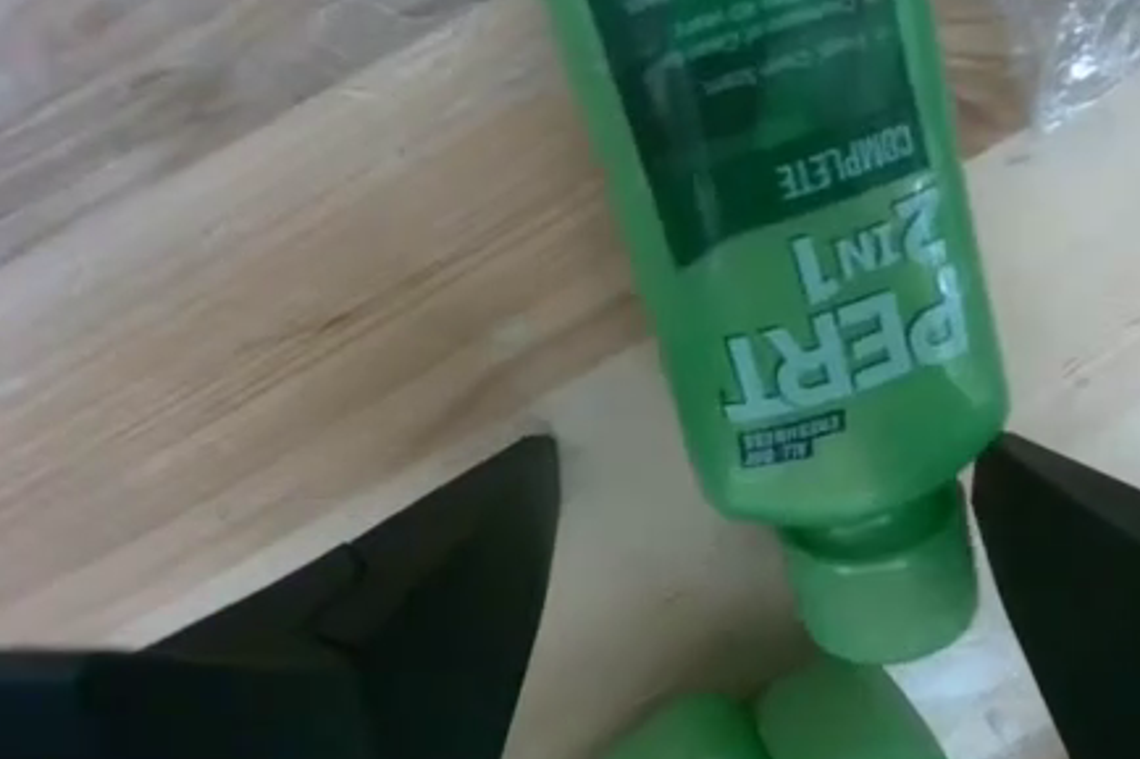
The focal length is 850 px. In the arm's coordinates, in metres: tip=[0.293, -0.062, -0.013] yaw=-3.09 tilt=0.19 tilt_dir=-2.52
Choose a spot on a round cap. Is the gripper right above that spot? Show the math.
Round cap: at (878, 568)
Going straight down, the gripper lands at: (778, 461)
Error right in the picture ≈ 0.008 m
Error up in the picture ≈ -0.005 m
Picture right, in the arm's axes = (cos(yaw), sin(yaw)) = (cos(-3.09), sin(-3.09)) = (-0.999, -0.052)
Picture up, in the arm's axes = (-sin(yaw), cos(yaw)) = (0.052, -0.999)
Move = error right * picture right + error up * picture up = 0.008 * (-0.999, -0.052) + (-0.005) * (0.052, -0.999) = (-0.008, 0.005) m
New position = tip + move = (0.293, -0.062) + (-0.008, 0.005) = (0.285, -0.057) m
Distance to move = sqrt((-0.008)^2 + 0.005^2) = 0.009 m
Lined up (within 0.02 m)? 0.009 < 0.02, so yes
